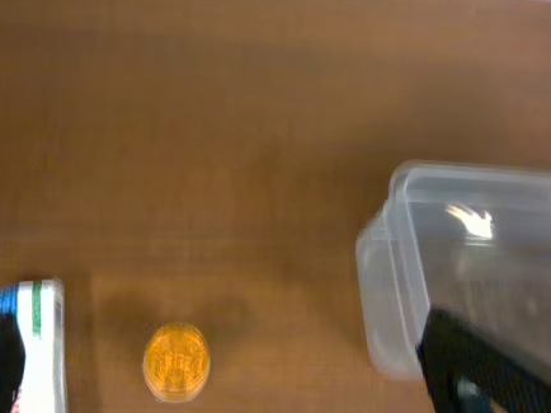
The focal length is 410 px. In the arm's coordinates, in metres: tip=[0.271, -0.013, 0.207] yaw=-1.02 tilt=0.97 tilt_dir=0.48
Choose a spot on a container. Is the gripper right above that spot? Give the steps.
Container: at (497, 243)
Where the gripper would land: (193, 382)
Offset right in the image ~ 0.270 m
Offset up in the image ~ 0.121 m
Image right, in the arm's axes = (cos(yaw), sin(yaw)) = (cos(-1.02), sin(-1.02)) = (0.523, -0.852)
Image up, in the arm's axes = (-sin(yaw), cos(yaw)) = (0.852, 0.523)
Move = offset right * image right + offset up * image up = 0.270 * (0.523, -0.852) + 0.121 * (0.852, 0.523) = (0.244, -0.167) m
Goal = tip + move = (0.271, -0.013) + (0.244, -0.167) = (0.515, -0.180) m
Distance to move = sqrt(0.244**2 + (-0.167)**2) = 0.296 m
Lined up (within 0.02 m)? 0.296 >= 0.02, so no
